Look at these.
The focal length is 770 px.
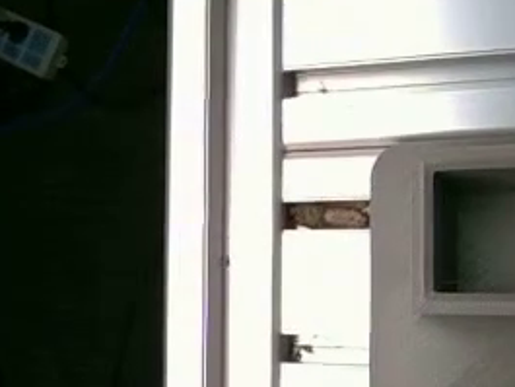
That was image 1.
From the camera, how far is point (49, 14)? 45.2 inches
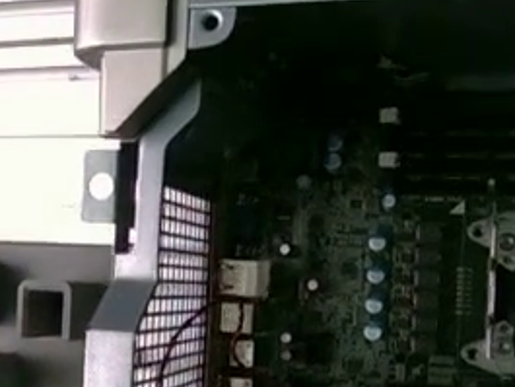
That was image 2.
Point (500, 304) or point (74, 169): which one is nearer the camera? point (500, 304)
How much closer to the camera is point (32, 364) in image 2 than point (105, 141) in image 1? 29.4 inches
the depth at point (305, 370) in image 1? 8.2 inches
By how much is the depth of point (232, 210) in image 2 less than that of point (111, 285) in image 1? 29.6 inches
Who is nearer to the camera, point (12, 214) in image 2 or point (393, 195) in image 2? point (393, 195) in image 2
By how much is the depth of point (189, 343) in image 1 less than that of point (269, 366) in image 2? 3.7 inches
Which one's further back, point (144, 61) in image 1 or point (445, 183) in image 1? point (144, 61) in image 1
